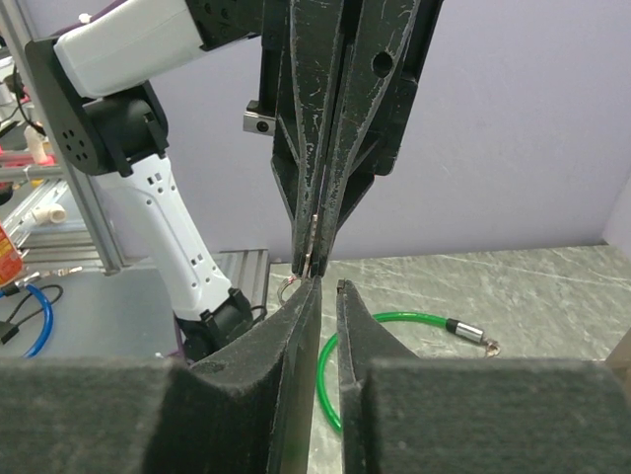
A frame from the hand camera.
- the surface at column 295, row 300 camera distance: 12.0 cm
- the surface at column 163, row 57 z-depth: 33.7 cm
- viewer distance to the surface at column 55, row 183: 120.1 cm
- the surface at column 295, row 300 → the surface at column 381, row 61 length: 9.8 cm
